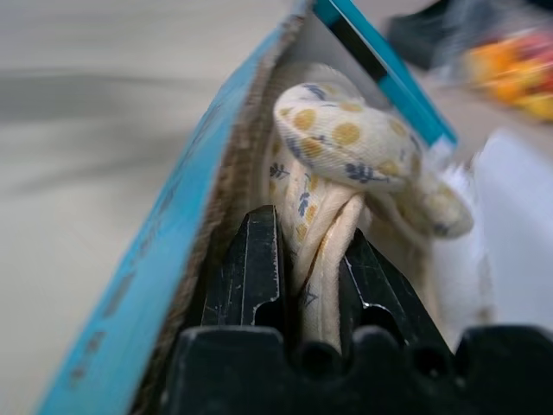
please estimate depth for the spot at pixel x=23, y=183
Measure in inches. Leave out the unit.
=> 9.0
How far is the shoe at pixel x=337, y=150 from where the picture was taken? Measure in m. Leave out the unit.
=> 0.071
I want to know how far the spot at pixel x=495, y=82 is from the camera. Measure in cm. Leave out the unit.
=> 33.9
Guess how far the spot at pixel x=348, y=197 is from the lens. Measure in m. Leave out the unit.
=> 0.075
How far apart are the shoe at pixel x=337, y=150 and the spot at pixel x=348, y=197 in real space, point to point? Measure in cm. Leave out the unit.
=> 1.1
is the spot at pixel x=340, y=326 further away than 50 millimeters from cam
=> yes
